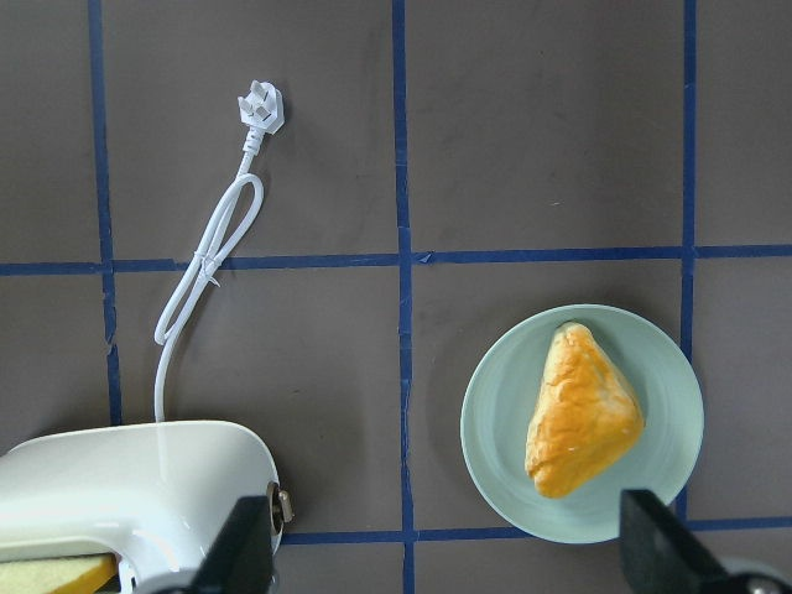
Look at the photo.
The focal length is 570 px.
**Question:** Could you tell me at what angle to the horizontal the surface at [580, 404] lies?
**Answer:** 13 degrees

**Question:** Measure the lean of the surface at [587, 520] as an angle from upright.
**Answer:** 67 degrees

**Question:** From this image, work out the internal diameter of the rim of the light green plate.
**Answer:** 18.6 centimeters

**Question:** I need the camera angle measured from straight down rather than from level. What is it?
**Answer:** 5 degrees

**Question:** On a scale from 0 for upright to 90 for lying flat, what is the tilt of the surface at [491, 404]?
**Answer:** 75 degrees

